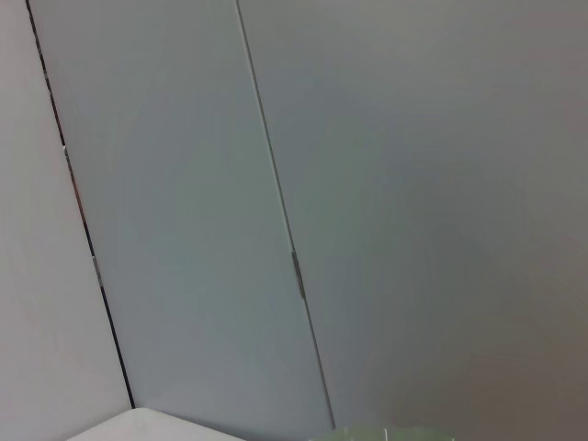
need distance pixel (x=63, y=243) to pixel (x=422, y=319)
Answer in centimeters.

~54 centimeters

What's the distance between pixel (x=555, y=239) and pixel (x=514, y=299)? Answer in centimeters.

~5 centimeters

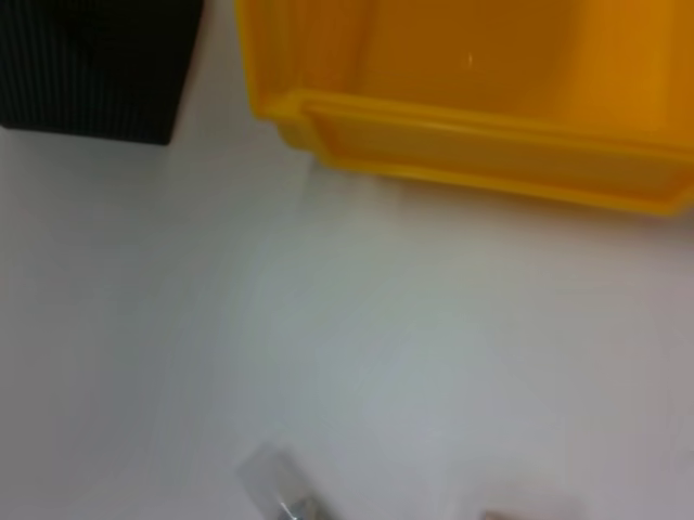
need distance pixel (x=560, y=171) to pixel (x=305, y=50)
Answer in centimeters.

~8 centimeters

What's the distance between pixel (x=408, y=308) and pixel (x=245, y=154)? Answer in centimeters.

~8 centimeters

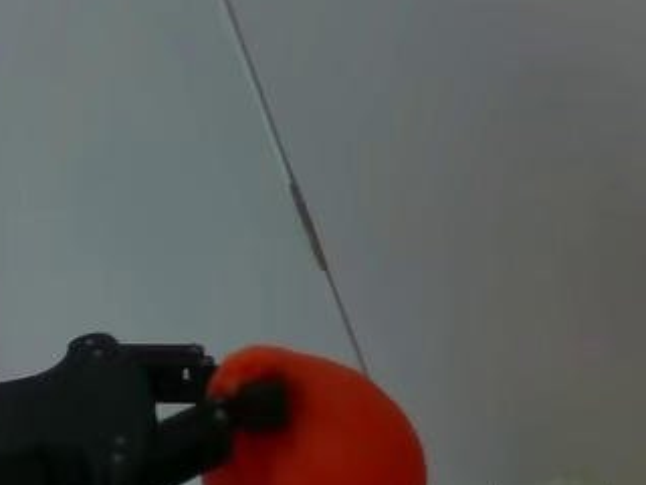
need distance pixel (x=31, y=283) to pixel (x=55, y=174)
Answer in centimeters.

~11 centimeters

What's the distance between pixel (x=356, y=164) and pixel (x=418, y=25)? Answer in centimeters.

~8 centimeters

